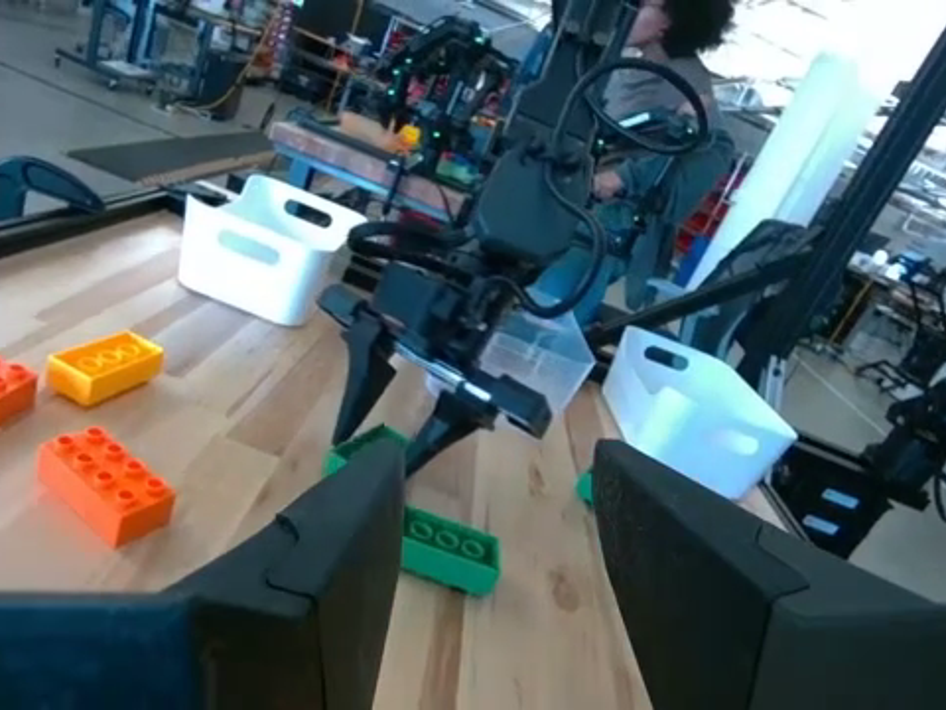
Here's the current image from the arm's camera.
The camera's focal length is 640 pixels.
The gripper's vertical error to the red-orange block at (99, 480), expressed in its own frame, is 10.1 centimetres down.
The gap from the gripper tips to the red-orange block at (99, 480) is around 26.4 centimetres.
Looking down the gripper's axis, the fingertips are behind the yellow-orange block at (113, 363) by 27.2 centimetres.
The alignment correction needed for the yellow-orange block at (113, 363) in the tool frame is 22.1 centimetres to the left and 8.1 centimetres down.
